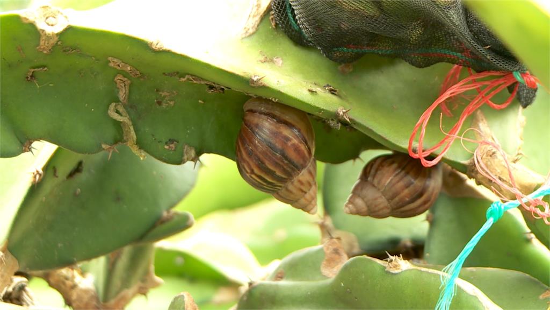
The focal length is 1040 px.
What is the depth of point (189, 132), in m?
0.52
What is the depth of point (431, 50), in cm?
49.3
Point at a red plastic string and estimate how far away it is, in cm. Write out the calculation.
Location: (469, 108)
Endpoints: (409, 150), (528, 73)
Size in the image = √((528 − 409)² + (150 − 73)²) = 142 px
Physical size ≈ 7.1 cm
Distance = focal length × physical size / size in the image = 1040 × 7.1 / 142 = 52.0 cm
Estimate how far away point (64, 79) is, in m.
0.49
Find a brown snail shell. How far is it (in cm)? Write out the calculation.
Location: (278, 152)
Endpoints: (254, 98), (306, 212)
Size in the image = √((306 − 254)² + (212 − 98)²) = 125 px
Physical size ≈ 6.2 cm
Distance = focal length × physical size / size in the image = 1040 × 6.2 / 125 = 51.6 cm
